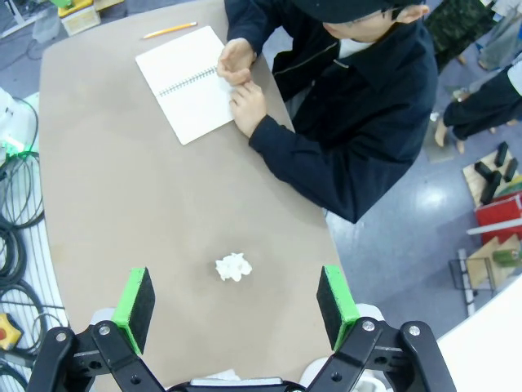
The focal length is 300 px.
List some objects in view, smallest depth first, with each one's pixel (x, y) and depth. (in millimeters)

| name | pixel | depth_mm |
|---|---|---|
| crumpled white paper | [230, 374] | 516 |
| crumpled white paper | [233, 266] | 560 |
| white spiral notebook | [181, 74] | 641 |
| yellow container | [83, 15] | 1431 |

